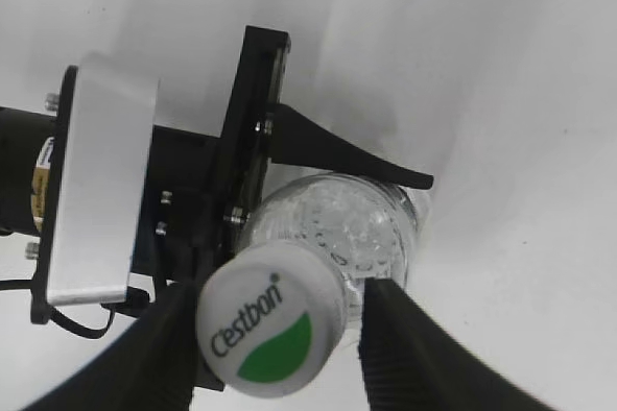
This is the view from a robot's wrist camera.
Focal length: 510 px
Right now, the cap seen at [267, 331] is 1.6 cm from the gripper tips.
